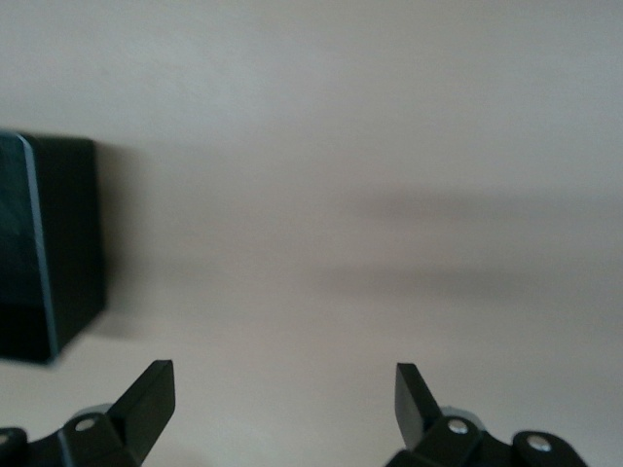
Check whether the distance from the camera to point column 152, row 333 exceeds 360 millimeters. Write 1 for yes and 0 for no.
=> 1
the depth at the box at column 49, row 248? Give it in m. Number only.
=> 0.355
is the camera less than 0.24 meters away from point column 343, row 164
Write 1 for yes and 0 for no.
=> 0
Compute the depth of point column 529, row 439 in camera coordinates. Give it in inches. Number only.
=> 3.9
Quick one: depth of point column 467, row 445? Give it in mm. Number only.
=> 97
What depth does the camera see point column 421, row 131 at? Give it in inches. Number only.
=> 15.1
